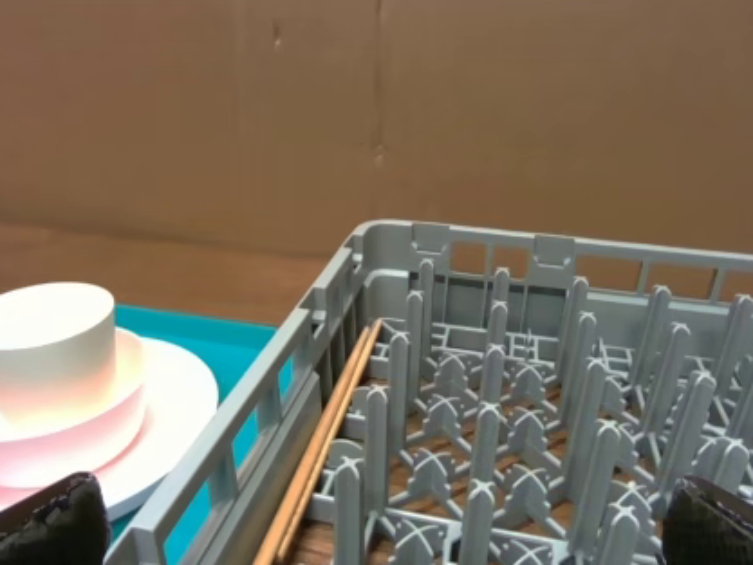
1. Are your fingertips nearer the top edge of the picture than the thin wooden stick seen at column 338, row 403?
no
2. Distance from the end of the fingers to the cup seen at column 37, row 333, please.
29.1cm
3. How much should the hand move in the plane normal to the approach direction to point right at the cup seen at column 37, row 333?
left: 18.9cm / down: 8.0cm
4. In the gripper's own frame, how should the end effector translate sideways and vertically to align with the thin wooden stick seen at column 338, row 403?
left: 2.8cm / down: 13.8cm
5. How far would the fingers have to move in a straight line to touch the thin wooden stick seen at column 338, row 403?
26.4cm
